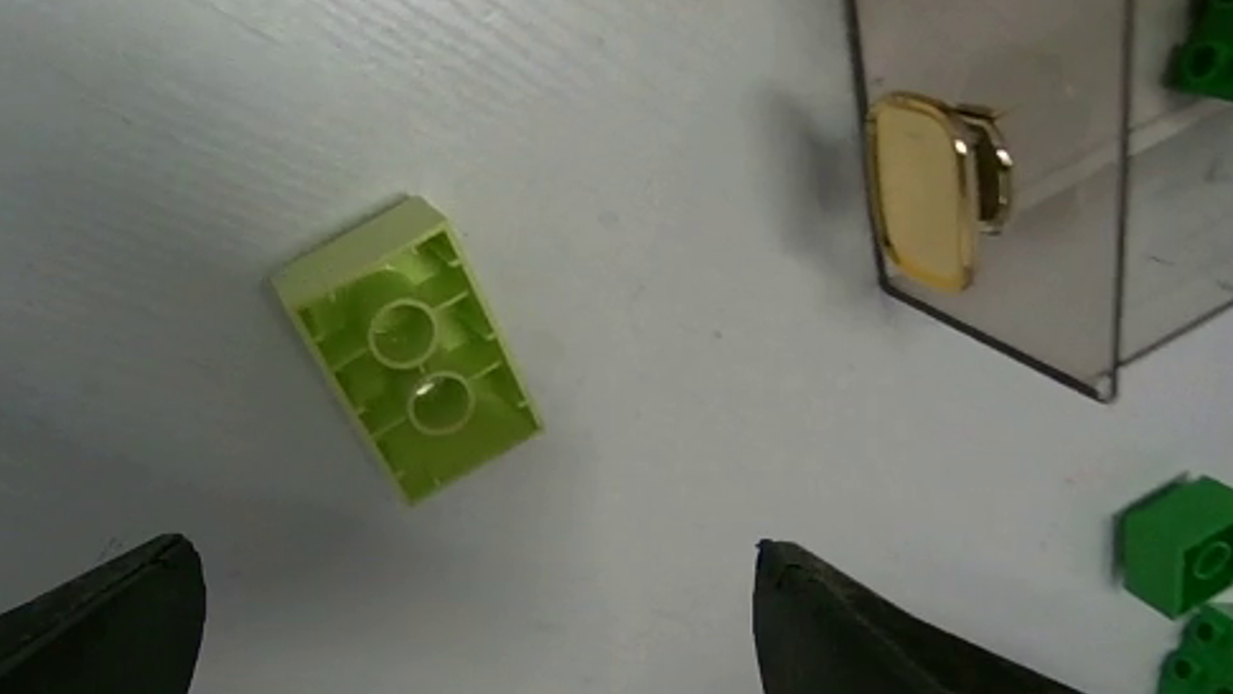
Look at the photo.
If the image is cropped to the columns between its left edge and the dark green lego at pixel <1231, 680>'s center, is the lime-green lego at pixel <385, 301>'s center inside the crop? yes
To keep a tool well away from the lime-green lego at pixel <385, 301>, on which side of the dark green lego at pixel <1231, 680> should it wait, left or right in the image? right
Would the dark green lego at pixel <1231, 680> take up less of the picture if it were relocated to the lime-green lego at pixel <385, 301>'s position? no
If a depth map placed the dark green lego at pixel <1231, 680> at the distance where the lime-green lego at pixel <385, 301> really is, would the mapped distance for the dark green lego at pixel <1231, 680> be too high or too low? too low
